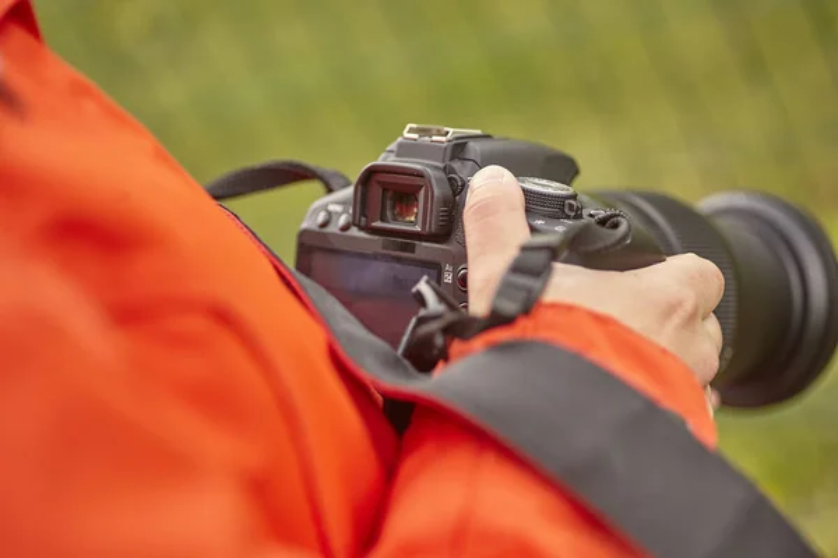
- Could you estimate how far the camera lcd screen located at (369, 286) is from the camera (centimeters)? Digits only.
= 50.2
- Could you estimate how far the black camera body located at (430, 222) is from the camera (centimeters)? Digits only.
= 47.3
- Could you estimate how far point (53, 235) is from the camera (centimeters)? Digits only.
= 34.3
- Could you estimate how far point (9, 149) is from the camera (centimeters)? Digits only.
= 34.5
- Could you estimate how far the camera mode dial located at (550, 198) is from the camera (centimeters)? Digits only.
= 44.3
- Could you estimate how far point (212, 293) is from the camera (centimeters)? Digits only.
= 35.2
